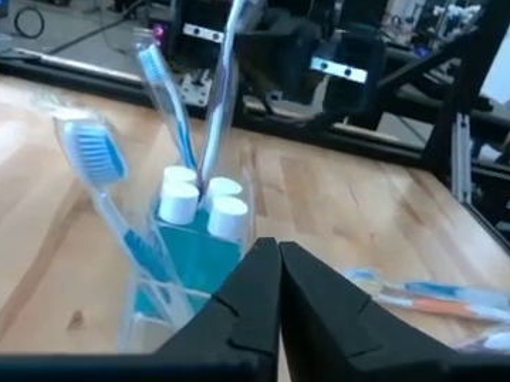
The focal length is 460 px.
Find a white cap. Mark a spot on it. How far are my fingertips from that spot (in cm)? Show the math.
Where the fingertips would meet: at (278, 259), depth ≈ 11.0 cm
White cap: at (226, 225), depth ≈ 28.9 cm
Forward = object depth - fingertip depth = 28.9 - 11.0 = 17.9 cm
Right of the fingertips ≈ -1.6 cm
Down from the fingertips ≈ 1.0 cm
Straight-line distance = √(forward² + right² + down²) = √(17.9² + (-1.6)² + 1.0²) = 18.0 cm
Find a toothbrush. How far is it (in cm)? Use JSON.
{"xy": [91, 148], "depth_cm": 17.1}
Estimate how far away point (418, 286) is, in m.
0.44
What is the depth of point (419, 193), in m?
0.67
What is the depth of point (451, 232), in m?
0.57
